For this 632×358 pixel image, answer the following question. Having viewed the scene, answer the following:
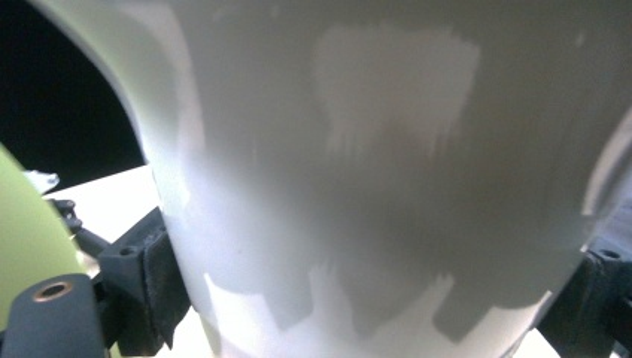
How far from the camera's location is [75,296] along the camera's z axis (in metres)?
0.057

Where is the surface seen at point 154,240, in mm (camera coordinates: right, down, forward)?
(-33, 13, 67)

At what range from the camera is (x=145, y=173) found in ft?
1.583

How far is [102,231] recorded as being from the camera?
37.2 centimetres

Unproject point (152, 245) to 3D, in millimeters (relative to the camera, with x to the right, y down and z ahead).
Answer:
(-33, 13, 65)

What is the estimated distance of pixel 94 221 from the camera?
0.387 metres

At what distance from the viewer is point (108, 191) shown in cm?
43.9

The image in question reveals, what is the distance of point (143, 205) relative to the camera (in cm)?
41.7

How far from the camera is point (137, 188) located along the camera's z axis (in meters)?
0.448

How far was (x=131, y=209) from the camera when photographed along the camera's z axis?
0.408 m

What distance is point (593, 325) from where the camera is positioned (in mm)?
65

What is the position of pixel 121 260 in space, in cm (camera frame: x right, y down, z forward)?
(-3.7, 1.6, 6.2)
